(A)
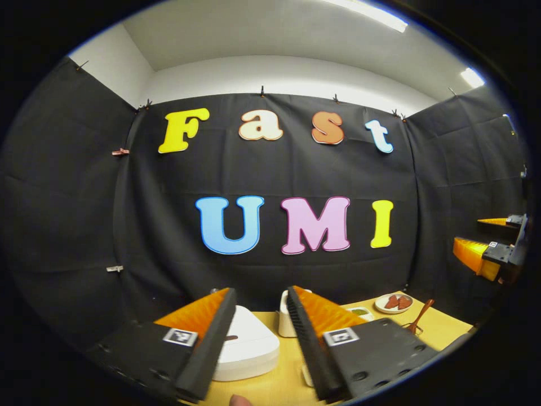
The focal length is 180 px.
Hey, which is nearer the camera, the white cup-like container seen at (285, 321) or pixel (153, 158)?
white cup-like container seen at (285, 321)
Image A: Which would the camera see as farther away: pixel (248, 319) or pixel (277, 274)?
pixel (277, 274)
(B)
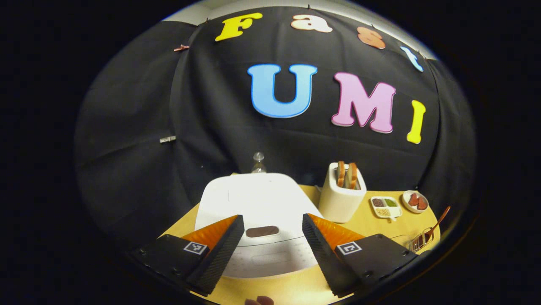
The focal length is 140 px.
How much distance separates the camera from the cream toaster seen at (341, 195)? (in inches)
13.2
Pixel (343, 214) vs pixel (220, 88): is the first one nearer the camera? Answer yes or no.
Yes.
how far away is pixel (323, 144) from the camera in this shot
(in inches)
24.4
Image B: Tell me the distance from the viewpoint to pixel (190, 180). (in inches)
32.2
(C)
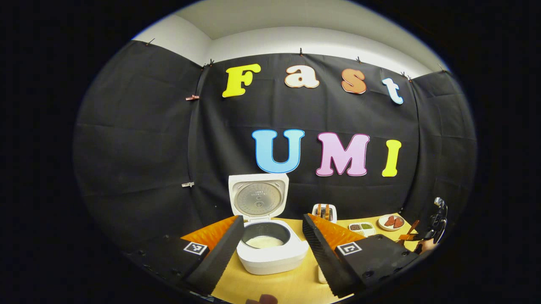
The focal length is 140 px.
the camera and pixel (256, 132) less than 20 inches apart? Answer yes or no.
No.
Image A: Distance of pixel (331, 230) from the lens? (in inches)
33.7
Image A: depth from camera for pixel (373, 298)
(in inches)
28.6
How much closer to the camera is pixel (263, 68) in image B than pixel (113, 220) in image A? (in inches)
7.4
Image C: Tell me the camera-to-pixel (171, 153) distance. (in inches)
29.4
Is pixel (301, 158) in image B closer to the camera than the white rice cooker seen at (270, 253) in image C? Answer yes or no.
No.
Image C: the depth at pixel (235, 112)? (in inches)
35.3
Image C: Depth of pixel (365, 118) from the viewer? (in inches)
28.0
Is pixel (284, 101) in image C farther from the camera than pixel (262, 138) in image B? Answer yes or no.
Yes.
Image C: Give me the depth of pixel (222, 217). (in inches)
38.3
